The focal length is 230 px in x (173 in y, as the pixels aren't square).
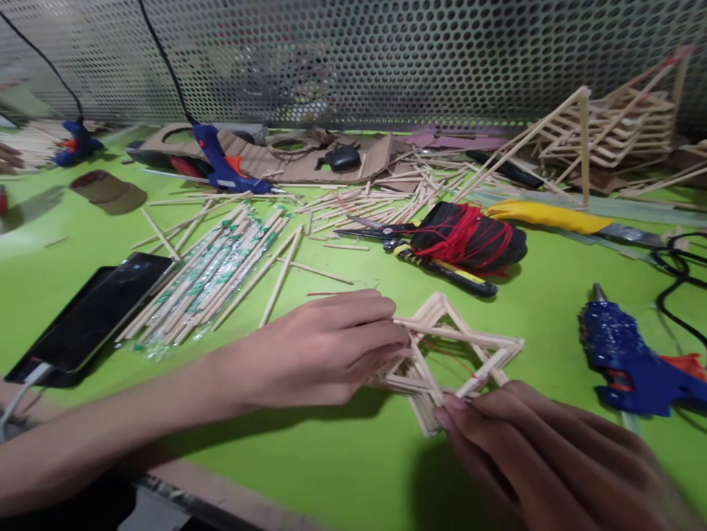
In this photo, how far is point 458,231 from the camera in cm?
19.5

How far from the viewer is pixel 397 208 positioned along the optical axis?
1.012 feet

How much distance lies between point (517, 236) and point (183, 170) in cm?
46.6

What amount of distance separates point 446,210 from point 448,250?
0.149ft

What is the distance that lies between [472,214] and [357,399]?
22.8cm

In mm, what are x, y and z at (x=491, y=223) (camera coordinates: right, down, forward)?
(121, -49, 203)

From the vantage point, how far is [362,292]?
0.536 feet

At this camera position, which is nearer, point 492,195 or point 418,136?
point 492,195

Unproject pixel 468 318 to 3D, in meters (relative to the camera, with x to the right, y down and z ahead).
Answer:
(0.111, 0.067, 0.224)

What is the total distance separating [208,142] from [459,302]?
15.95 inches

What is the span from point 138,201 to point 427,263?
0.470 metres

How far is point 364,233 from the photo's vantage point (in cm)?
28.1

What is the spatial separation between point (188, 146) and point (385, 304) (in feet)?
1.362

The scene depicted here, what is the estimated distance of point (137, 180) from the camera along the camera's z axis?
41.3 centimetres

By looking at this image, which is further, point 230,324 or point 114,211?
point 114,211

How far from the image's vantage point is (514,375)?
192 mm

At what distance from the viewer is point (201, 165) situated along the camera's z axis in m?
0.346

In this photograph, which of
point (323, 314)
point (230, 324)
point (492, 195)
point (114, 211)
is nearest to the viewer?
point (323, 314)

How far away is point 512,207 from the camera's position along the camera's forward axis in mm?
265

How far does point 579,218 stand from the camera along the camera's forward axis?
24.8 cm

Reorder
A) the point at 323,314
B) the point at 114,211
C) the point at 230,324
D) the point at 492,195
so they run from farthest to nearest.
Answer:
the point at 114,211 > the point at 492,195 > the point at 230,324 > the point at 323,314

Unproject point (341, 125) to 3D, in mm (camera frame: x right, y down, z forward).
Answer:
(-21, -331, 407)
